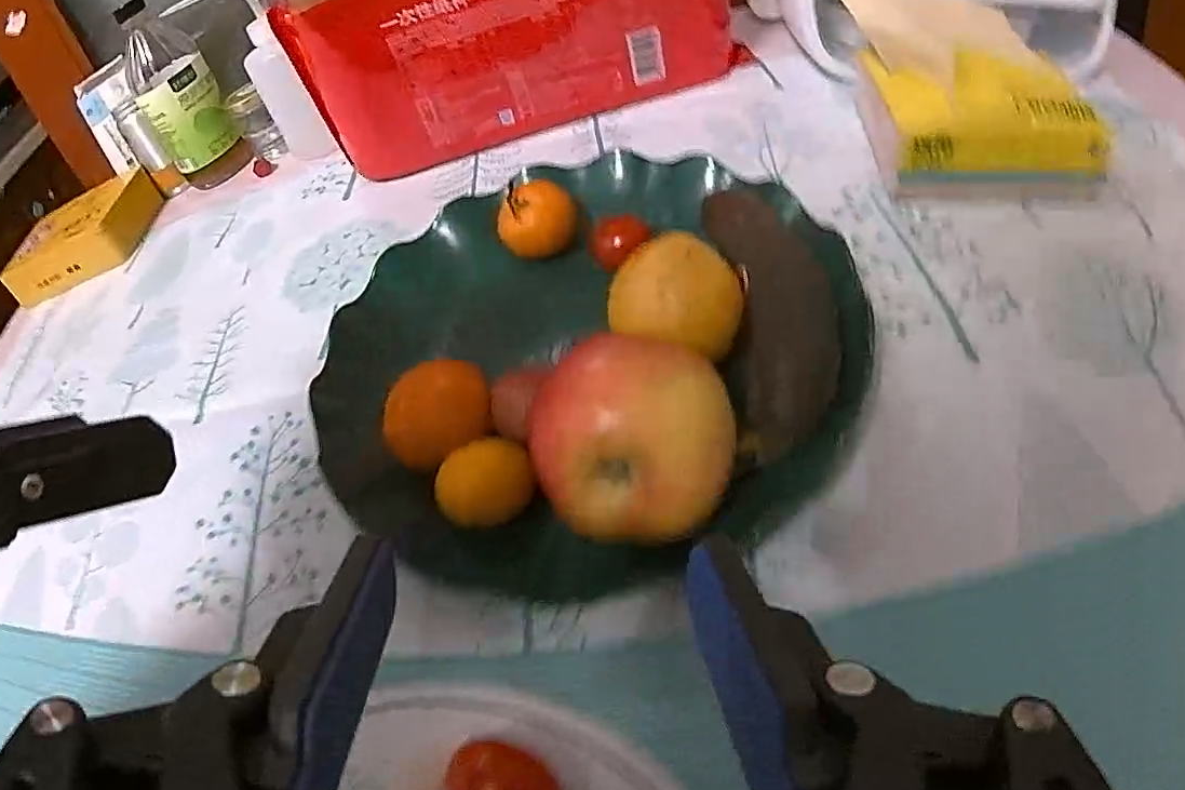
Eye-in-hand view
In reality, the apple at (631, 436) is 6.5cm wide.
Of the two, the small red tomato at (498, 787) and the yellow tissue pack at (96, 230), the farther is the yellow tissue pack.
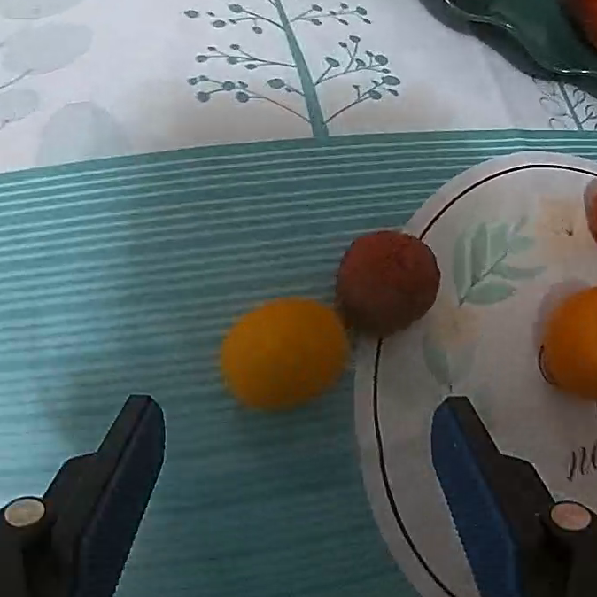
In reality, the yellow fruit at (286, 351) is 3.6cm wide.
